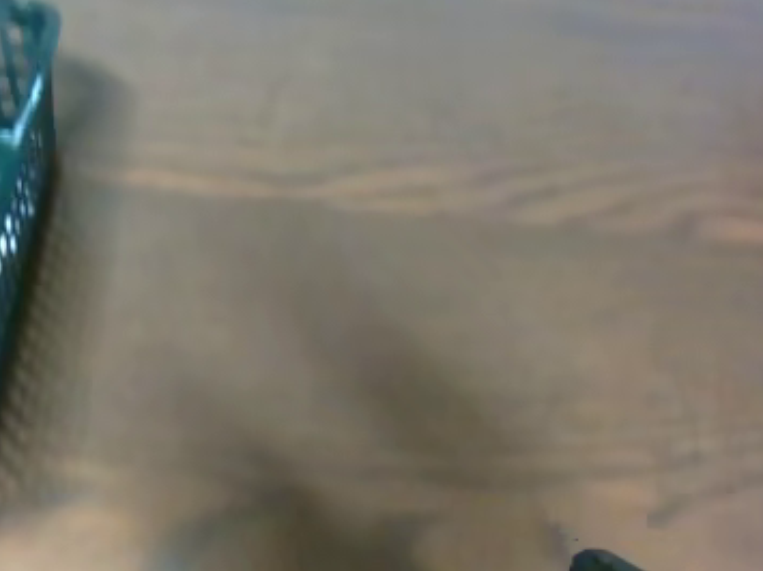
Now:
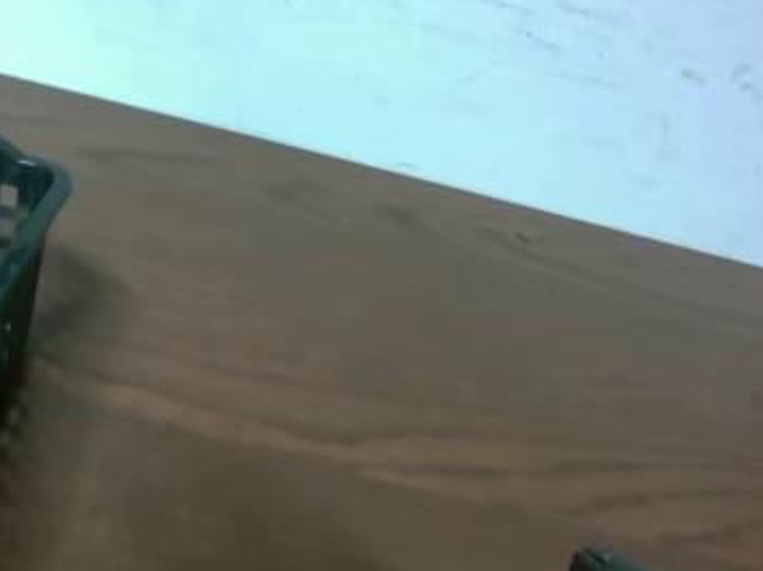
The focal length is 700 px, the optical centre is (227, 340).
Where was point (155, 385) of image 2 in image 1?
[160, 163]
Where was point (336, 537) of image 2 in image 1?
[303, 255]
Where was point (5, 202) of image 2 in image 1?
[13, 41]
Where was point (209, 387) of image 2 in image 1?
[201, 158]
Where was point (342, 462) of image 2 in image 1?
[308, 200]
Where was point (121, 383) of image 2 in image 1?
[133, 166]
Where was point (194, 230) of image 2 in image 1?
[175, 17]
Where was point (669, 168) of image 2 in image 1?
out of view
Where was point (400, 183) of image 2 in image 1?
out of view
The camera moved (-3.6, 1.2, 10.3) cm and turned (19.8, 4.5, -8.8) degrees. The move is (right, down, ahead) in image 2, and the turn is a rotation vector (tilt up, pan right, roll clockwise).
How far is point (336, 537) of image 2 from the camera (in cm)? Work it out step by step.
Same point in image 1: (303, 255)
Lens distortion: small
Corrected for the turn = (303, 255) rotated by (-19.8, -4.5, 8.8) degrees = (242, 508)
Shift in x = 242 - 336 = -94 px
Pixels from centre = 242 - 227 = 15 px
Depth = (focal length * move right - pixels from centre * move ahead) / shift = (700 * (-3.6) - 15 * 10.3) / (-94) = (-2520 - 154.5) / (-94) = -2674.5 / (-94) = 28.5 cm
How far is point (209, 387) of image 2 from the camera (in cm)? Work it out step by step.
Same point in image 1: (201, 158)
Lens distortion: small
Corrected for the turn = (201, 158) rotated by (-19.8, -4.5, 8.8) degrees = (156, 397)
Shift in x = 156 - 209 = -53 px
Pixels from centre = 156 - 227 = -71 px
Depth = (focal length * move right - pixels from centre * move ahead) / shift = (700 * (-3.6) - (-71) * 10.3) / (-53) = (-2520 - (-731.3)) / (-53) = -1788.7 / (-53) = 33.7 cm
